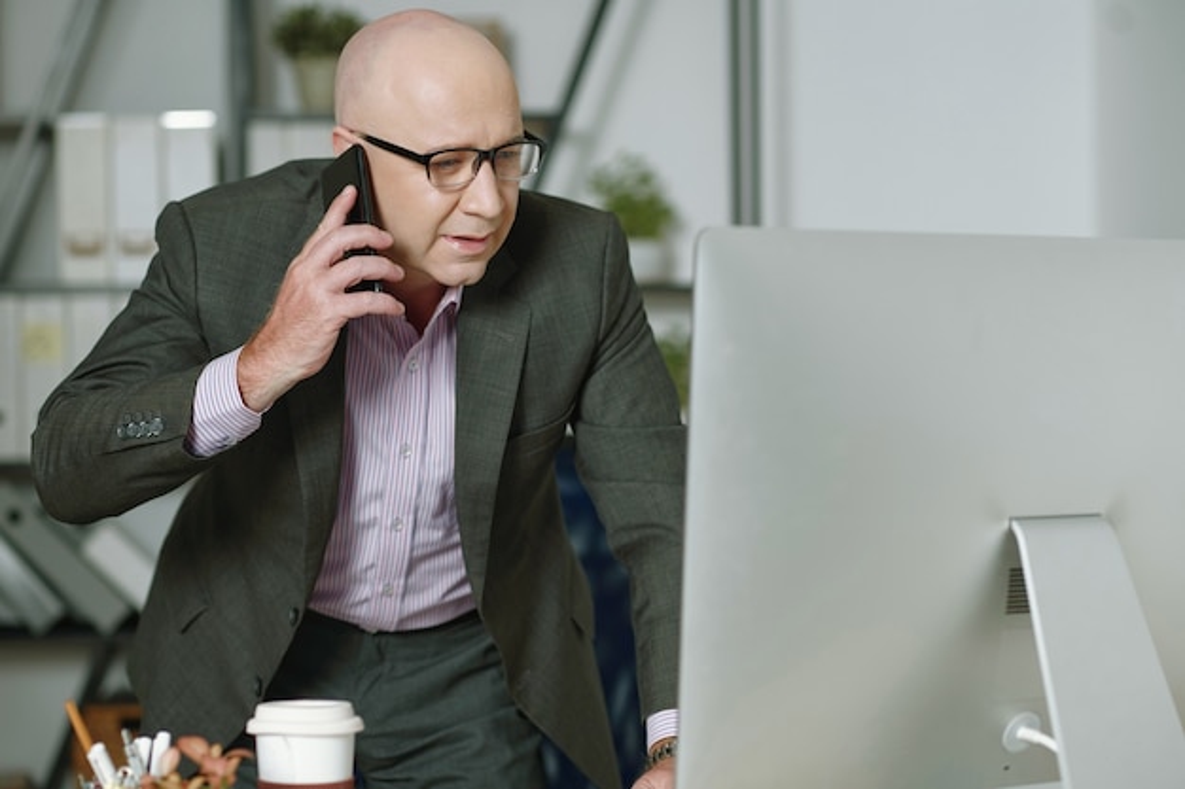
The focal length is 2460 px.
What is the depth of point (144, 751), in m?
2.028
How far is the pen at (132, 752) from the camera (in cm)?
197.8
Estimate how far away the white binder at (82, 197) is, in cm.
464.6
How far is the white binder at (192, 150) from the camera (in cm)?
463.5
